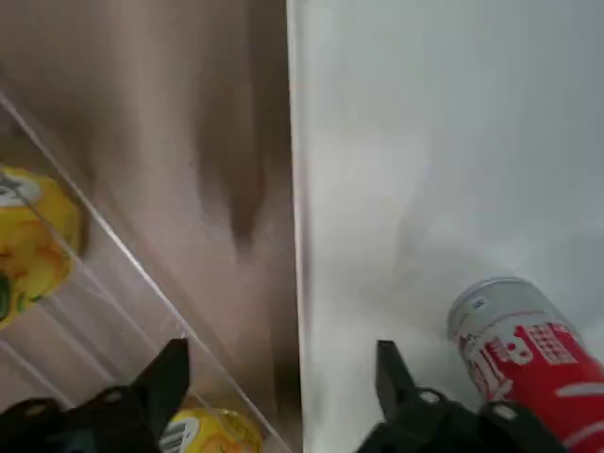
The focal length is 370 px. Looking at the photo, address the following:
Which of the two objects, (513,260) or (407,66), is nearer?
(407,66)

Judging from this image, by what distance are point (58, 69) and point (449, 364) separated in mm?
251

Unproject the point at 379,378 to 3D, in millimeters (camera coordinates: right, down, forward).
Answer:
(28, 55, 136)

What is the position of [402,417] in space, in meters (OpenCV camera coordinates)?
(0.025, 0.046, 0.090)

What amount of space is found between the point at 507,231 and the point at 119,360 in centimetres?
23.8

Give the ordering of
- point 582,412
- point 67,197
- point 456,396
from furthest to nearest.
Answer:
point 456,396 > point 67,197 > point 582,412

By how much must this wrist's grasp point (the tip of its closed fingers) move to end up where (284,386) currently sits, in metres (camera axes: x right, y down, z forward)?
(-0.004, 0.050, 0.081)

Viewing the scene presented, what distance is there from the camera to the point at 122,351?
22.9 centimetres

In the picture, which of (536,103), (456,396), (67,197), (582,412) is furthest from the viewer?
(456,396)

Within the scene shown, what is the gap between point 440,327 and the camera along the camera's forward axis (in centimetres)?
20.5

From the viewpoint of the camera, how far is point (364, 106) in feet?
0.503

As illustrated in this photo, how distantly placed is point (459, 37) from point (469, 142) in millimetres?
42

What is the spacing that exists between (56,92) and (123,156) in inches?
1.46

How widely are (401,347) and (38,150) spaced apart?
215 mm

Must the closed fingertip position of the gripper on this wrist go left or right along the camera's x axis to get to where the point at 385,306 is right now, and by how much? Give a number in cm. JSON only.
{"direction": "right", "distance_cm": 5.3}

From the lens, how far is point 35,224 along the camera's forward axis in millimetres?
157

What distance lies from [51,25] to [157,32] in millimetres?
43

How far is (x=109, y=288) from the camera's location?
0.679ft

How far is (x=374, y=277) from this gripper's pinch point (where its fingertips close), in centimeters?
6.4

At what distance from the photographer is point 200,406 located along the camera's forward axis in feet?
0.786

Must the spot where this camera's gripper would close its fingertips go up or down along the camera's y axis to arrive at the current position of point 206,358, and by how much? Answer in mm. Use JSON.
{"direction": "down", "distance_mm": 28}

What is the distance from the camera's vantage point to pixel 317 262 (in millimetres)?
190

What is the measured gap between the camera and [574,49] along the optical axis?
5.51 inches

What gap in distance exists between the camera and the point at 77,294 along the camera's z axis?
0.210m

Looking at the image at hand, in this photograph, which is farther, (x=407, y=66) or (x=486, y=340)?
(x=486, y=340)

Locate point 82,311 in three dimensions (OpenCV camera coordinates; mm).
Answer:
(-131, 48, 215)

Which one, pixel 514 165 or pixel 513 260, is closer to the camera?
pixel 514 165
